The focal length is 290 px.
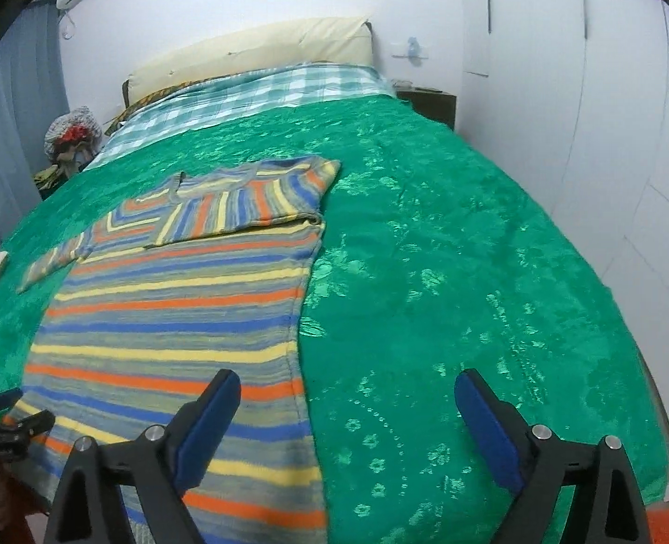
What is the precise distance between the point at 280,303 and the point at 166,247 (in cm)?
19.5

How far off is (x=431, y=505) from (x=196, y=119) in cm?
156.5

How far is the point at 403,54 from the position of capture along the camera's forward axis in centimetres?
149.3

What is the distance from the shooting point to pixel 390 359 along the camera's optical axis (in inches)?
7.09

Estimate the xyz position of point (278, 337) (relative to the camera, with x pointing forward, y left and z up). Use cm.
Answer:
(19.8, 4.0, -4.6)

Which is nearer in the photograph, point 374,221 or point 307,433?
point 307,433

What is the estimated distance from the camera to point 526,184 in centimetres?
116.3

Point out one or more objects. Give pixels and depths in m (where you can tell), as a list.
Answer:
- cream headboard [258,47]
- green-and-white checked sheet [267,94]: 1.202 m

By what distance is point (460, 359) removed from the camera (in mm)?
172

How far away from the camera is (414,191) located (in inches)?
13.30

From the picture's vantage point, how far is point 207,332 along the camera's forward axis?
0.21 m

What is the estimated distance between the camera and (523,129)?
107.7cm

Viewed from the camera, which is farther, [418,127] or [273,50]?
[273,50]

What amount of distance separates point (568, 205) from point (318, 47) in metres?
1.56

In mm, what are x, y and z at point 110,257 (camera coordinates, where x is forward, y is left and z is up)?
(316, 317, 27)

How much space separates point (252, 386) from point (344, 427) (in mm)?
65

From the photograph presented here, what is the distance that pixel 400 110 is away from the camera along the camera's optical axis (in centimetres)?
75.6

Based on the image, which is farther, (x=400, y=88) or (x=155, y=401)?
(x=400, y=88)
